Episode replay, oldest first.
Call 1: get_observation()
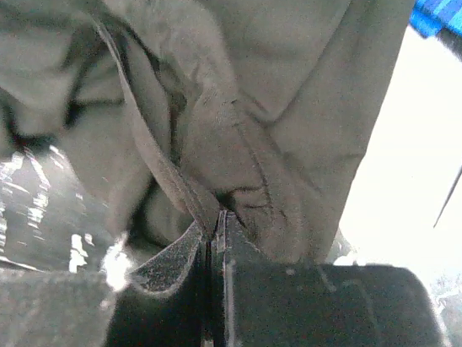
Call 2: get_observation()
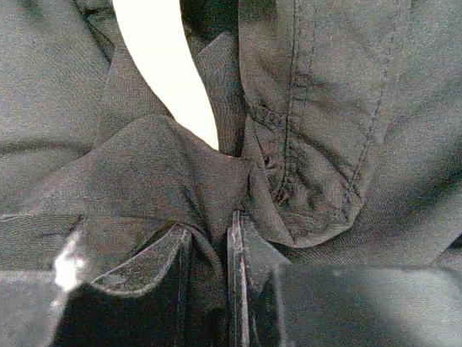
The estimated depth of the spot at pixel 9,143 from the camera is 14.9cm.
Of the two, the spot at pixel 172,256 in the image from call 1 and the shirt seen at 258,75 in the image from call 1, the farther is the shirt seen at 258,75 in the image from call 1.
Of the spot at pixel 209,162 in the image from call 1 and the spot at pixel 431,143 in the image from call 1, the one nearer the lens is the spot at pixel 209,162 in the image from call 1.
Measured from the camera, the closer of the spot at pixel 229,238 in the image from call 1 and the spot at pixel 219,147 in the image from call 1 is the spot at pixel 229,238 in the image from call 1.
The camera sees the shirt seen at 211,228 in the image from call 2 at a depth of 12.6cm.
